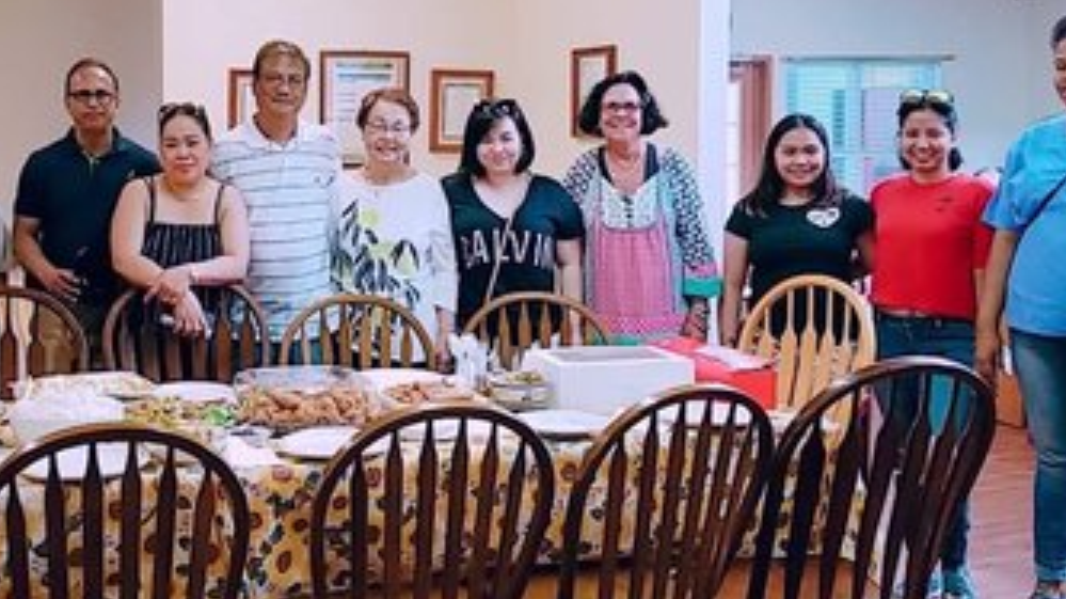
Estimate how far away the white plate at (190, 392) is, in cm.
301.6
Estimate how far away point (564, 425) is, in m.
2.688
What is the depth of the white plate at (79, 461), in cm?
230.5
